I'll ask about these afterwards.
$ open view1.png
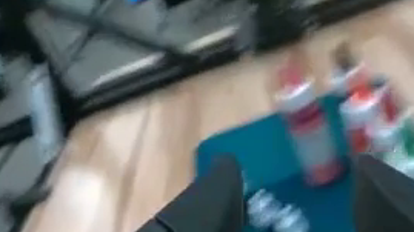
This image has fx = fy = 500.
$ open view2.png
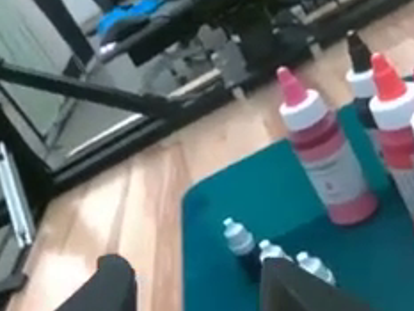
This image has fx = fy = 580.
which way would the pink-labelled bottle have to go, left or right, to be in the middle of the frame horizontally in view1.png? left
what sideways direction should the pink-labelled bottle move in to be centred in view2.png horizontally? left
